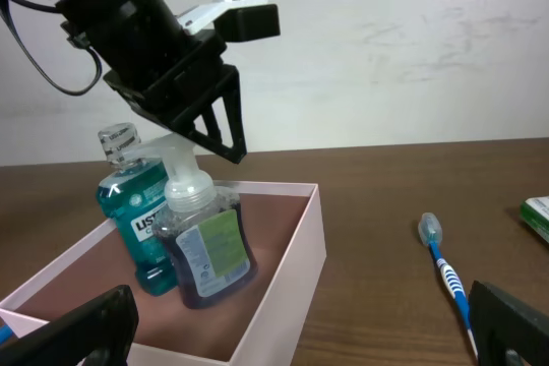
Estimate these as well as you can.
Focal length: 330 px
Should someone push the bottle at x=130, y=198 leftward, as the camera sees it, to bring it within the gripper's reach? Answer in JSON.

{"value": "no"}

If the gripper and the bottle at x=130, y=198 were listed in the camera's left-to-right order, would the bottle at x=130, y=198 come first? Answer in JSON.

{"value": "yes"}

